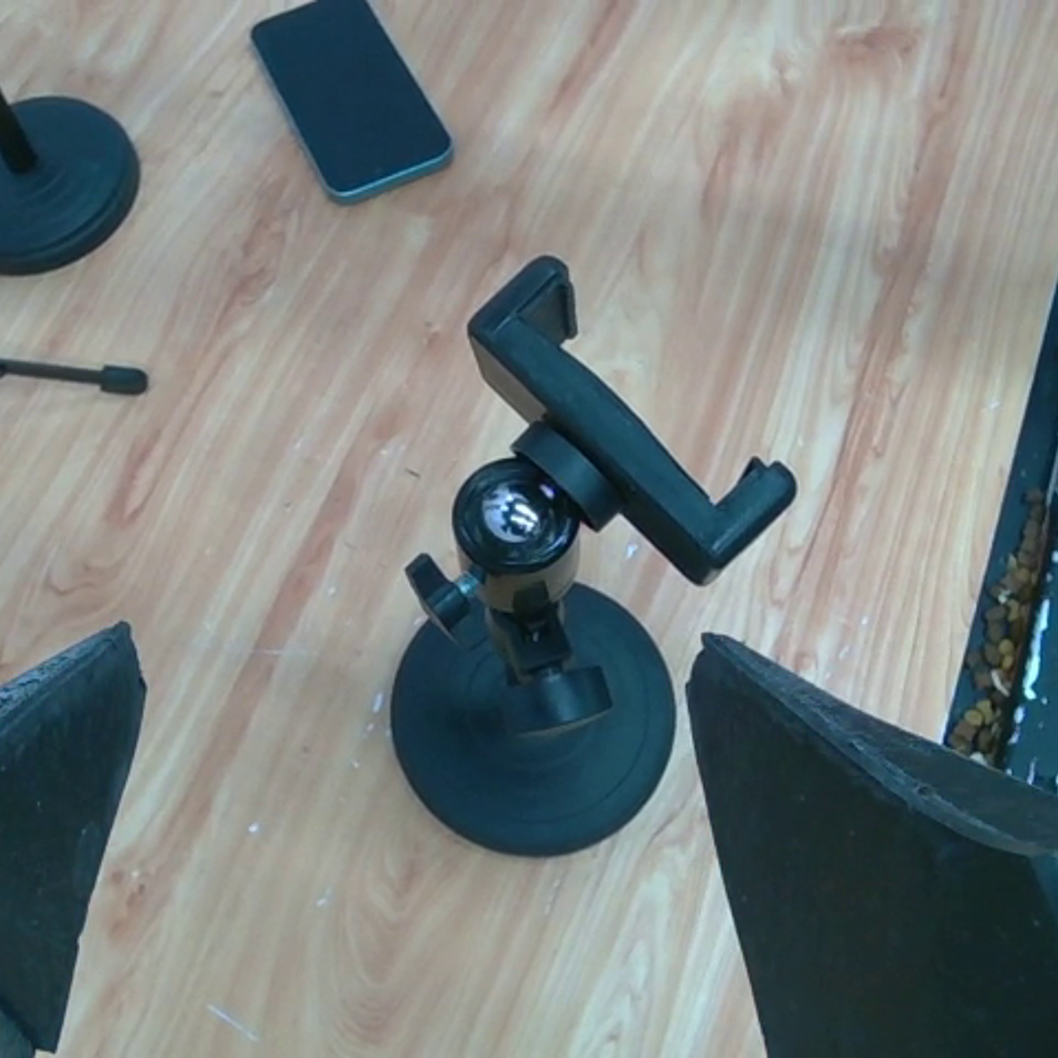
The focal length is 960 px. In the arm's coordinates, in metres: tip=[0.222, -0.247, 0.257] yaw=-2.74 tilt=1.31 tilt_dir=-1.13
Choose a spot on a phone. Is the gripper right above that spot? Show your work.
Phone: pixel (362, 120)
Where the gripper would land: (502, 832)
Offset right in the picture ≈ -0.062 m
Offset up in the picture ≈ 0.365 m
Picture right, in the arm's axes = (cos(yaw), sin(yaw)) = (cos(-2.74), sin(-2.74)) = (-0.920, -0.391)
Picture up, in the arm's axes = (-sin(yaw), cos(yaw)) = (0.391, -0.920)
Move = offset right · picture right + offset up · picture up = -0.062 · (-0.920, -0.391) + 0.365 · (0.391, -0.920) = (0.200, -0.312) m
Goal = tip + move = (0.222, -0.247) + (0.200, -0.312) = (0.422, -0.559) m
Distance to move = √(0.200² + (-0.312)²) = 0.371 m
Lined up (within 0.02 m)? 0.371 ≥ 0.02, so no
